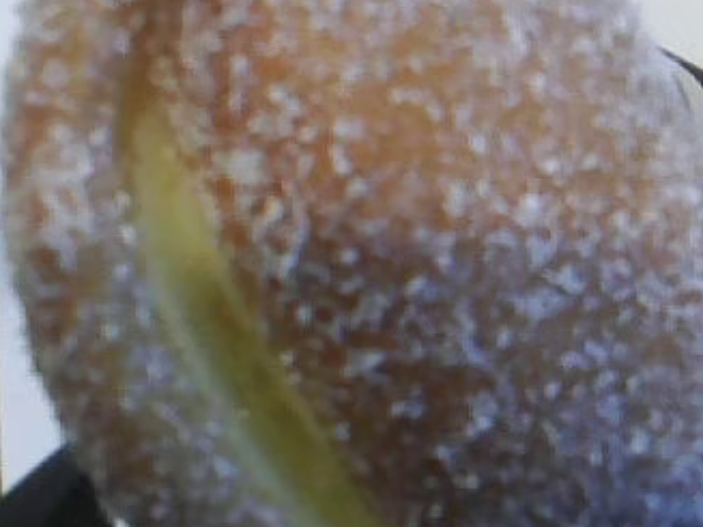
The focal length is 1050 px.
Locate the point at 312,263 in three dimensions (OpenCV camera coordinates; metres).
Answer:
(-0.003, 0.000, 0.076)

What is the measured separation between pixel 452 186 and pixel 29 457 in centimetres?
31.3

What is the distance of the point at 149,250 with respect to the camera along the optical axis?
0.077 metres

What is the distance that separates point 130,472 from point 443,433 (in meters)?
0.024

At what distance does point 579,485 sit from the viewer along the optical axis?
0.085 meters

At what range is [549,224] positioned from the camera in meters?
0.080

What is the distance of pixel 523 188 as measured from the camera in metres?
0.079

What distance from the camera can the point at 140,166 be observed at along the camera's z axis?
0.252ft

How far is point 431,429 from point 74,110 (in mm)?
35

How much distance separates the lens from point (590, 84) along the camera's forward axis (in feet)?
0.271

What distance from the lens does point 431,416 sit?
8.0 cm

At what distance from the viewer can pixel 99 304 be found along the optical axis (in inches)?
3.01

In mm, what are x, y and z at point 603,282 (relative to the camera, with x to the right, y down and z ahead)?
(20, 2, 83)

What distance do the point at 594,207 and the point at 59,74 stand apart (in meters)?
0.042

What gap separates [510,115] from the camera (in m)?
0.079

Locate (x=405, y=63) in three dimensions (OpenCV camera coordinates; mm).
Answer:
(4, -15, 77)

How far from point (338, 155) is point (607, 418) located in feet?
0.101
